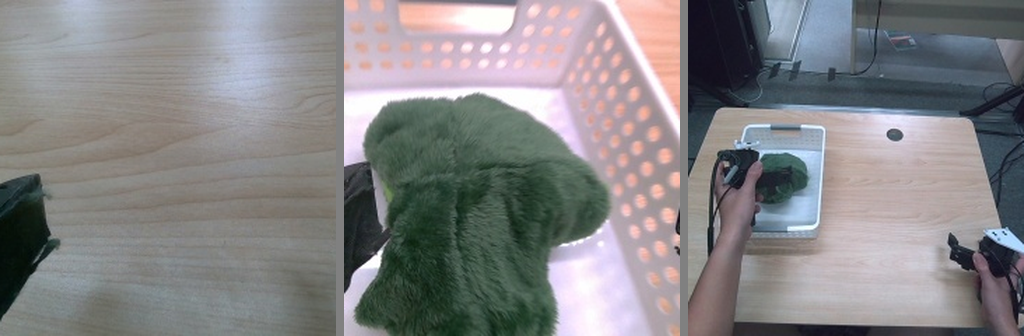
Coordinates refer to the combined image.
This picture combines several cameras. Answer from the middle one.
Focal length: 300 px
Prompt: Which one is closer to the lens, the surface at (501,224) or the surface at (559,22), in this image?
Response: surface at (501,224)

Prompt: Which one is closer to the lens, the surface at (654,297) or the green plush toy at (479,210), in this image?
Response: green plush toy at (479,210)

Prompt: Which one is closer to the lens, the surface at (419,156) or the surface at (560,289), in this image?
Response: surface at (419,156)

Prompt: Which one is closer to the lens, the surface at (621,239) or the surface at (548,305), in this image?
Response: surface at (548,305)

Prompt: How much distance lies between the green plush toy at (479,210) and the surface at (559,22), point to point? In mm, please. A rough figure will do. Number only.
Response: 164

